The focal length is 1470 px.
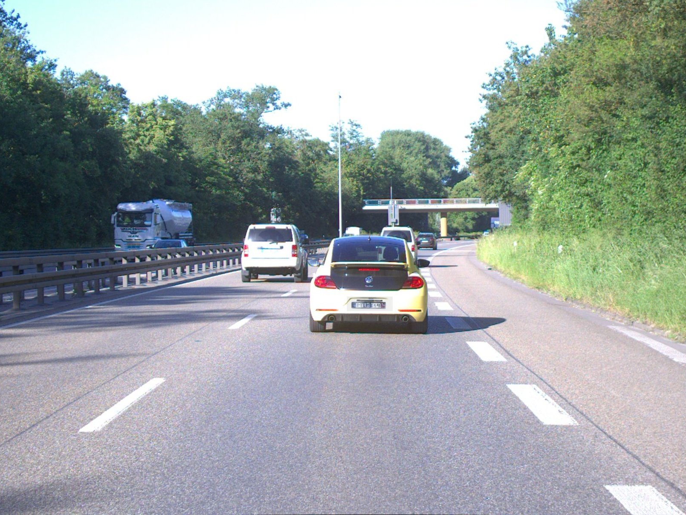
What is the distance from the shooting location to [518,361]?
57.4 ft

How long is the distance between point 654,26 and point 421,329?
2912 centimetres

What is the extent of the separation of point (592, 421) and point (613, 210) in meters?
40.6

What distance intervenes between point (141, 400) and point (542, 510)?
5680mm

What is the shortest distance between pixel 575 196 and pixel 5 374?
5002 centimetres

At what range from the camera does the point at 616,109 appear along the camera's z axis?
46872mm

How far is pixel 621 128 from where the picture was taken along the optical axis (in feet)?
162

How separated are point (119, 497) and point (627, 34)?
34.2m

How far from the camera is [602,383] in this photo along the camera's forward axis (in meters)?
14.9

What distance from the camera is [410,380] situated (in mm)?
14973

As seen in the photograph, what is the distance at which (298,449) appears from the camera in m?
10.3

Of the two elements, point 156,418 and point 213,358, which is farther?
point 213,358

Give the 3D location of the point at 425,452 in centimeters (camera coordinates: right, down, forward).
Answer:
(57, 135, 1024)

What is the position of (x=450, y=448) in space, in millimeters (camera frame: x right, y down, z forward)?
(763, 1347, 10448)

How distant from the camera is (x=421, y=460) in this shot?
32.2 ft

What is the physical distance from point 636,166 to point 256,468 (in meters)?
38.0

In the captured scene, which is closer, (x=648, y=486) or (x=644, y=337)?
(x=648, y=486)

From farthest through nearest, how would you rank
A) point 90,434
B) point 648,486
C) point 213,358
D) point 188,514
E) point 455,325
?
point 455,325 > point 213,358 > point 90,434 > point 648,486 > point 188,514

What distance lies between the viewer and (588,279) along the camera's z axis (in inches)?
1301

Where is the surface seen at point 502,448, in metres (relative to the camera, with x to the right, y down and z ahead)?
(1.14, 1.35, 10.47)

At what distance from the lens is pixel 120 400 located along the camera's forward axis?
1308 centimetres

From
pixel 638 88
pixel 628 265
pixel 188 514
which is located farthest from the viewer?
pixel 638 88

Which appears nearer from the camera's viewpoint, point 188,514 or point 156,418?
point 188,514
